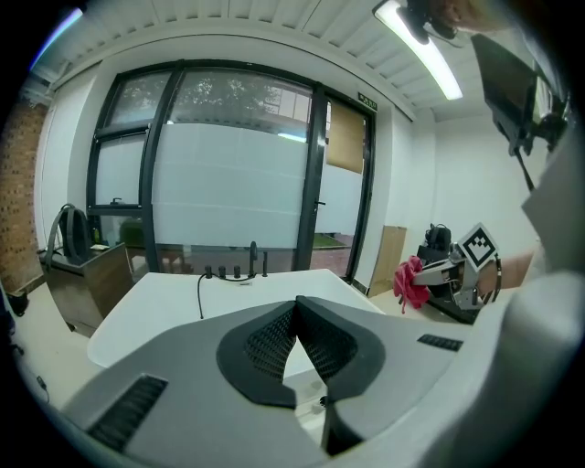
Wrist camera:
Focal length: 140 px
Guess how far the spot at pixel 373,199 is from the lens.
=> ~1.83 meters.
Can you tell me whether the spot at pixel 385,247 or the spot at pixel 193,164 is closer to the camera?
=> The spot at pixel 193,164.
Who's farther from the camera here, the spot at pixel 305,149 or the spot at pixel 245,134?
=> The spot at pixel 305,149.
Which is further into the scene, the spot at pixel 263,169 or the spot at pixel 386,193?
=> The spot at pixel 386,193.
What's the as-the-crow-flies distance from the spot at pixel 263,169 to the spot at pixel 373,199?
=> ~1.56 meters.
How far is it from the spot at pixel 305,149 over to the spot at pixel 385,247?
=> ~1.63 meters.
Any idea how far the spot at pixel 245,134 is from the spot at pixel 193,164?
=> ~0.58 meters.
